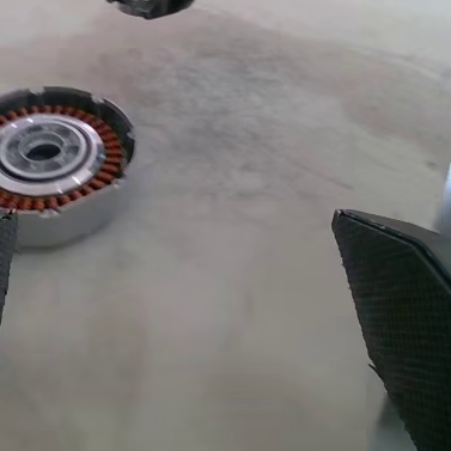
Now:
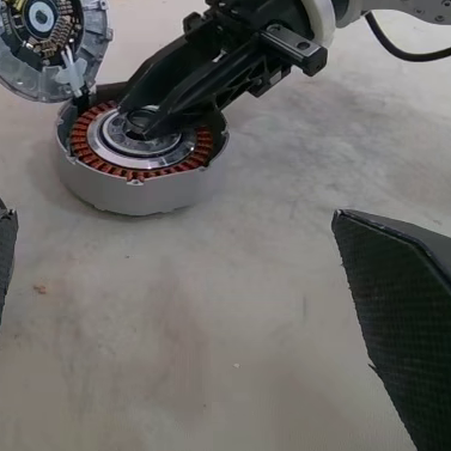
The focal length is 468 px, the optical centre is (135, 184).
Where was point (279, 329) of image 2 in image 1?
[228, 337]
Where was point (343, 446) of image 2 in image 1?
[312, 446]
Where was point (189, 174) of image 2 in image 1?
[107, 190]
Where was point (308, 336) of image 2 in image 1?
[256, 338]
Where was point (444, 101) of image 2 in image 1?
[327, 56]
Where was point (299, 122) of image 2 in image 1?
[201, 102]
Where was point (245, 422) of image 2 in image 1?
[217, 450]
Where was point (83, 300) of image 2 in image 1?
[18, 360]
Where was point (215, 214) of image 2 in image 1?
[139, 224]
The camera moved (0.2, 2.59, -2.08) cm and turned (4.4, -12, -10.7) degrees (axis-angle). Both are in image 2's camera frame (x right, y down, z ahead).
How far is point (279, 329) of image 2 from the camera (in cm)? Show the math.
Match in image 1: (228, 337)
Lens distortion: small
Corrected for the turn = (228, 337) rotated by (-4.4, 12, 10.7) degrees = (303, 415)
Disparity in y = 415 - 329 = 86 px
Pixels from centre = 415 - 184 = 231 px
Depth = (focal length * move down - pixels from centre * move ahead) / disparity = (468 * 2.59 - 231 * (-2.08)) / 86 = (1212.12 - (-480.48)) / 86 = 1692.6 / 86 = 19.7 cm
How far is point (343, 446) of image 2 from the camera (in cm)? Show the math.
Match in image 1: (312, 446)
Lens distortion: too large to triangulate
Depth by eye: about 16.3 cm
